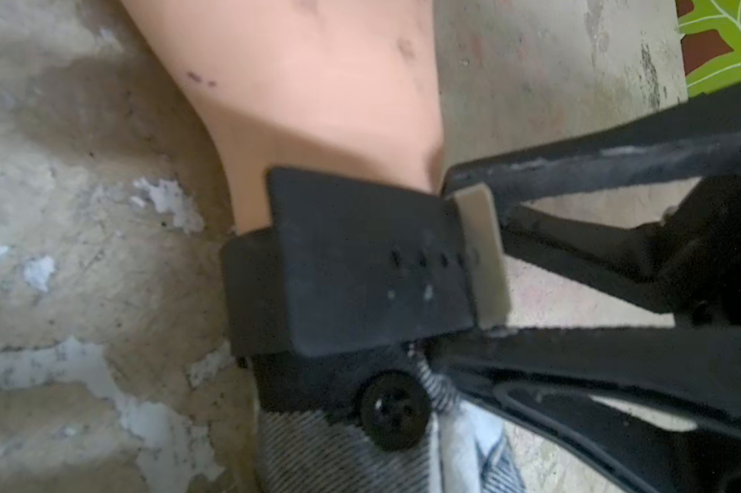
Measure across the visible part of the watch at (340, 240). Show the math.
Physical size ≈ 2.8 cm
Endpoints: (331, 175), (357, 352)
Size in the image = √((357 − 331)² + (352 − 175)²) = 179 px
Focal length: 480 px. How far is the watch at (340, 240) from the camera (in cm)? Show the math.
Depth = focal length × physical size ÷ size in the image = 480 × 2.8 ÷ 179 = 7.5 cm
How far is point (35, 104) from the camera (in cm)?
9.1
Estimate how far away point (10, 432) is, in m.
0.084
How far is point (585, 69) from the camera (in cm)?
31.3
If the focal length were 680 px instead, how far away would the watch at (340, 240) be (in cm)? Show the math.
Depth = focal length × physical size ÷ size in the image = 680 × 2.8 ÷ 179 = 10.6 cm
